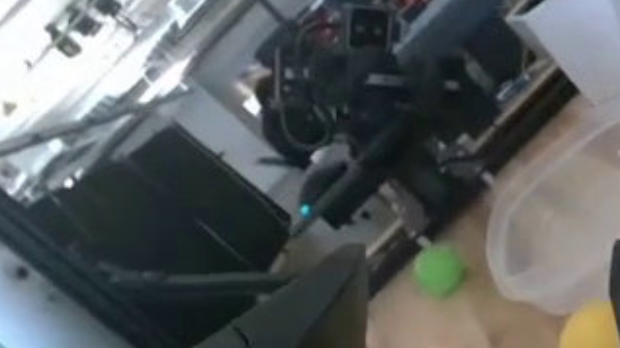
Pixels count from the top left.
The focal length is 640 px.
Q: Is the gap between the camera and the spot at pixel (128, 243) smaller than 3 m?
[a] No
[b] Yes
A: [a] No
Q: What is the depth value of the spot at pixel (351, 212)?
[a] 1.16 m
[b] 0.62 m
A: [a] 1.16 m
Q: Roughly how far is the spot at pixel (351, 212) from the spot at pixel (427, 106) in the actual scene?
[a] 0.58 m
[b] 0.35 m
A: [a] 0.58 m
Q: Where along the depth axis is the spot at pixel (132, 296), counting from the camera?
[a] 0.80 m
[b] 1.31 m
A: [a] 0.80 m
